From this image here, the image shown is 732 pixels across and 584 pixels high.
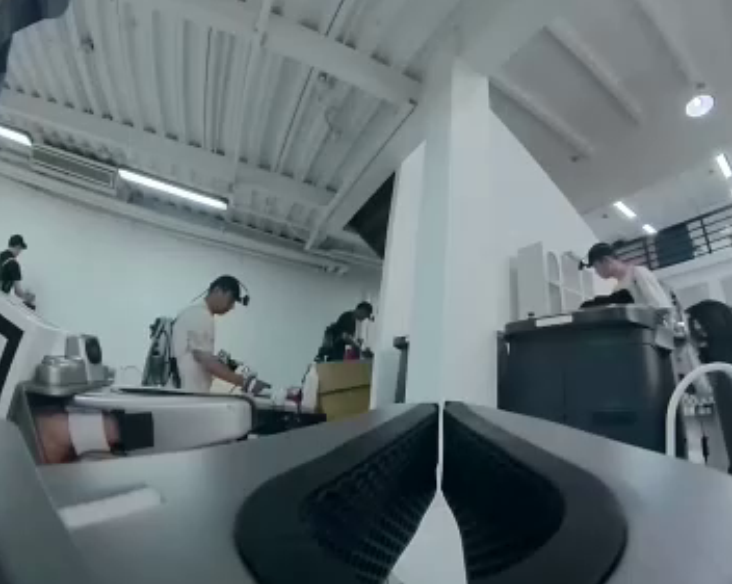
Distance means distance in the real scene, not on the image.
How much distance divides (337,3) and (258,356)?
3924 millimetres

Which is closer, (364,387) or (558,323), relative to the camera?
(558,323)

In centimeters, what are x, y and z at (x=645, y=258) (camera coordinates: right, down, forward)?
(509.4, -50.8, 430.4)

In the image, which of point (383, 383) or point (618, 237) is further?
point (618, 237)

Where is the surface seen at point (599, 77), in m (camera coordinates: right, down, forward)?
(3.833, -3.673, 3.621)

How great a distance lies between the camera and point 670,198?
393.8 centimetres

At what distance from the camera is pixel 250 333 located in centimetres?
424.5

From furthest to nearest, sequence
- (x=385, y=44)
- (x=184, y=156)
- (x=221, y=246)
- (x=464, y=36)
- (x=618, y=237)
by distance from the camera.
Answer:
(x=618, y=237)
(x=221, y=246)
(x=184, y=156)
(x=385, y=44)
(x=464, y=36)

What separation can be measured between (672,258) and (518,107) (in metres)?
4.039

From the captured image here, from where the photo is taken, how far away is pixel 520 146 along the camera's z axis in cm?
282.9

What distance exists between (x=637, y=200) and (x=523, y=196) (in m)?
4.389

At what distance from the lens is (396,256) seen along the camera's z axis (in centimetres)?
197.5

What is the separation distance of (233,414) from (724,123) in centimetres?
678.1

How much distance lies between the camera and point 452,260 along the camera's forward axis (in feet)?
3.319

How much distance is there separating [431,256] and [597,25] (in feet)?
17.612

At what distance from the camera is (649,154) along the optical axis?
390.1 centimetres

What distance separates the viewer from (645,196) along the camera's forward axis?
4.350 meters

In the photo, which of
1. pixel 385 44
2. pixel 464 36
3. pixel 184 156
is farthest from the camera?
pixel 184 156

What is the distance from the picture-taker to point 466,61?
1.287m

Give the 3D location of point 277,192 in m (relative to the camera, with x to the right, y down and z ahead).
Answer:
(-0.919, -0.986, 3.127)

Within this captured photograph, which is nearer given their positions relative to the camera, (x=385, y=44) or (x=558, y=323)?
(x=558, y=323)

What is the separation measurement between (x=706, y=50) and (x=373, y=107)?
570.8 centimetres

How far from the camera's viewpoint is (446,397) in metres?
0.893
